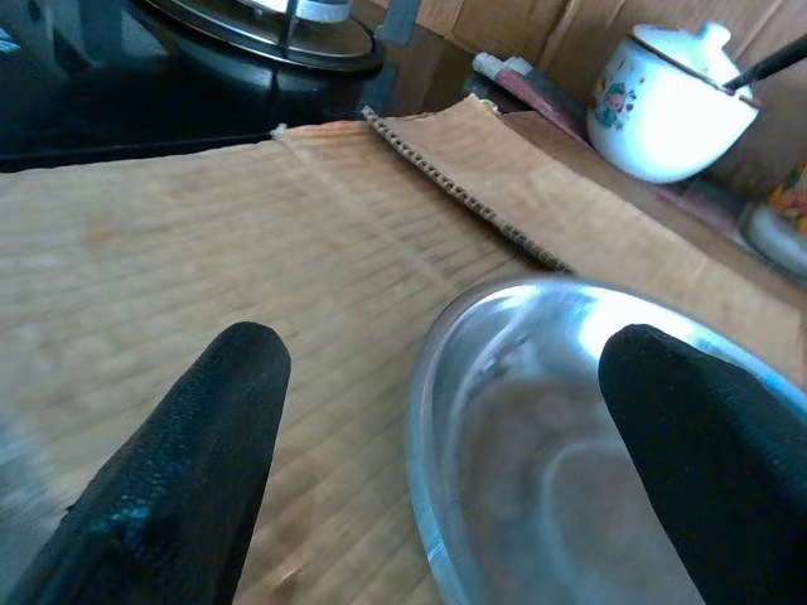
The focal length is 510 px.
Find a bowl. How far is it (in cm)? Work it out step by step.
Location: (662, 119)
Edges: (616, 48), (727, 149)
Size in pixels = sqrt((727 - 616)^2 + (149 - 48)^2) = 150 px
Real size: about 11.2 cm
Distance from the camera = focal length * real size / size in pixels = 510 * 11.2 / 150 = 38.1 cm
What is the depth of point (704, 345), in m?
0.18
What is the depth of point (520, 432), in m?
0.16
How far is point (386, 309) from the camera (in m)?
0.18
